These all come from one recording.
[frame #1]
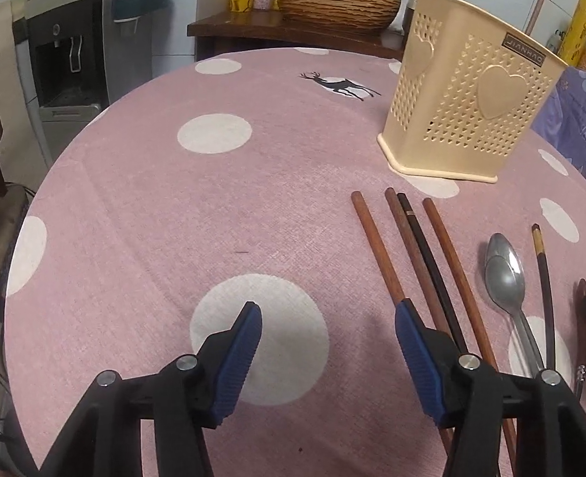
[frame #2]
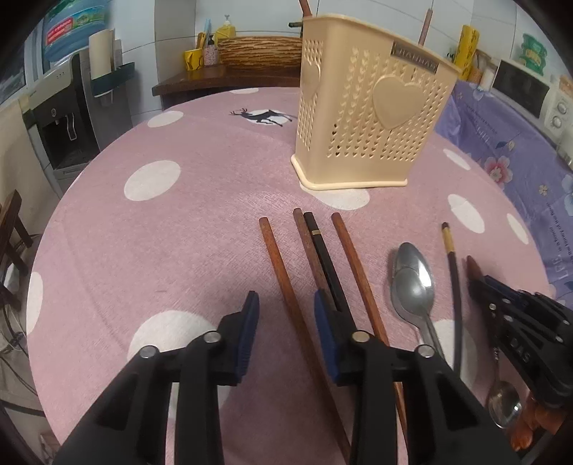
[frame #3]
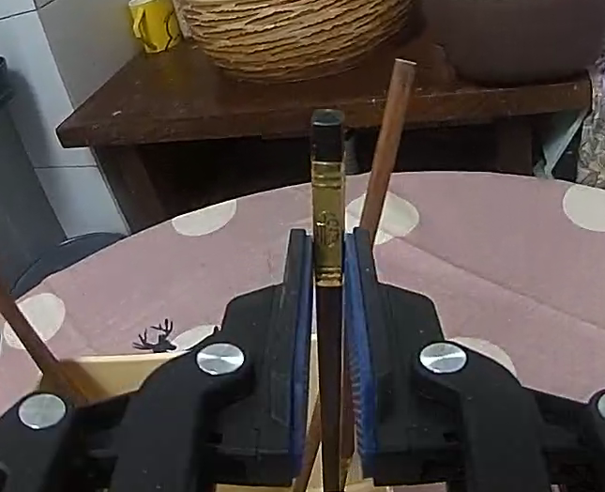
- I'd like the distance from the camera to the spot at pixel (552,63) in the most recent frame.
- 59.8 centimeters
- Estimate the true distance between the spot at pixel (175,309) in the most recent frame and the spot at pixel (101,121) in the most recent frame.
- 47.7 centimeters
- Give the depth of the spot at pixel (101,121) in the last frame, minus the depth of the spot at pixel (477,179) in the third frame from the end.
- 59.7 centimeters
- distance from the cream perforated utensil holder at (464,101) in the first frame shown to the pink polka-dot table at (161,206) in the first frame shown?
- 23.5 centimeters
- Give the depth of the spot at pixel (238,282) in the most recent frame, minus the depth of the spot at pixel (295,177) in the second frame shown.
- 28.0 centimeters
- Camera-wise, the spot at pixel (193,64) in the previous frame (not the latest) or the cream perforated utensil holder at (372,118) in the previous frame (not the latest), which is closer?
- the cream perforated utensil holder at (372,118) in the previous frame (not the latest)
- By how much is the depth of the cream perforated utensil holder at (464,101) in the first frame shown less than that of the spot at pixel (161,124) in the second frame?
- 10.6 centimeters
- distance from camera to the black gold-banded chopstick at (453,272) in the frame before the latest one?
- 15.4 centimeters
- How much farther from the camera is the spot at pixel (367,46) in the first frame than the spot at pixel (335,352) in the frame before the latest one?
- 54.2 centimeters
